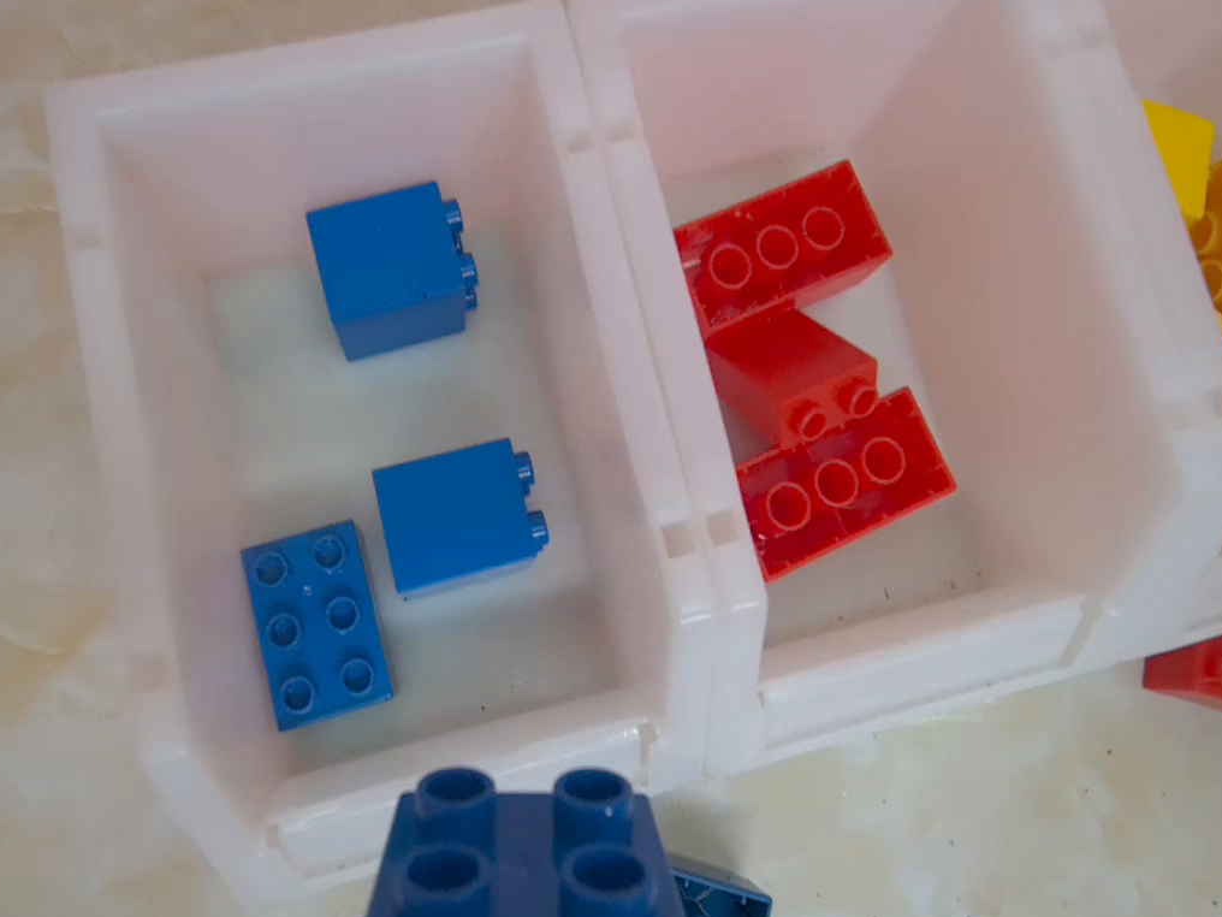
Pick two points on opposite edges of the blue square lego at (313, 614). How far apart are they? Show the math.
Physical size ≈ 4.6 cm
Opposite edges: (296, 535), (336, 713)
Apparent size = √((336 − 296)² + (713 − 535)²) = 182 px
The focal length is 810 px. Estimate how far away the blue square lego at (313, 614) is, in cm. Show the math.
Depth = focal length × physical size / apparent size = 810 × 4.6 / 182 = 20.5 cm
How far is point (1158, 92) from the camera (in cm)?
27.6
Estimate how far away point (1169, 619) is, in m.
0.210
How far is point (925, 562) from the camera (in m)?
0.250
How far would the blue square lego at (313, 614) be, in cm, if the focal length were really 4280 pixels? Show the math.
Depth = focal length × physical size / apparent size = 4280 × 4.6 / 182 = 108.2 cm
